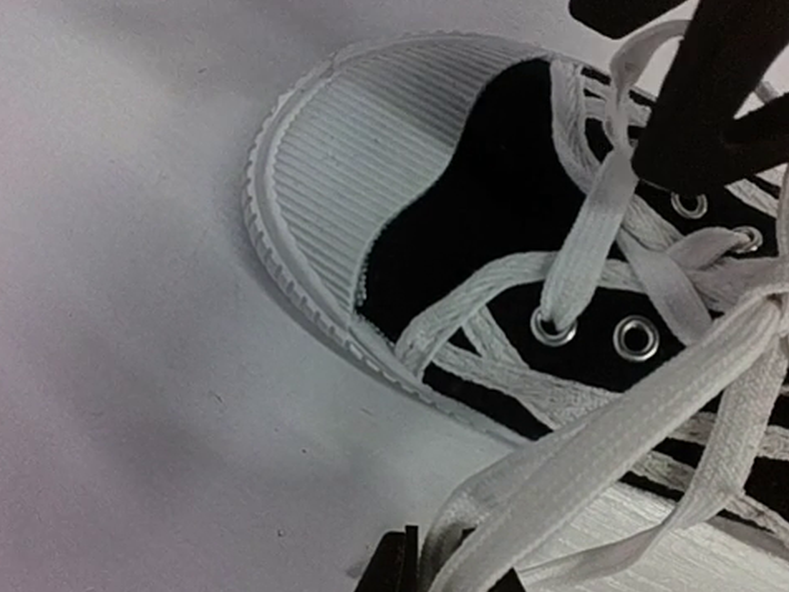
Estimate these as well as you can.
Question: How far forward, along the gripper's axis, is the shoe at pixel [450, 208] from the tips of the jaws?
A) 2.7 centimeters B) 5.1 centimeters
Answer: B

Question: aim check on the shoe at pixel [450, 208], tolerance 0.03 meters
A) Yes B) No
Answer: B

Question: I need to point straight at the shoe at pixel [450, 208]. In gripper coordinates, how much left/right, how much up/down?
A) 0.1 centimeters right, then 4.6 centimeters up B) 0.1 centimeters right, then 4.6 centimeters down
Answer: A

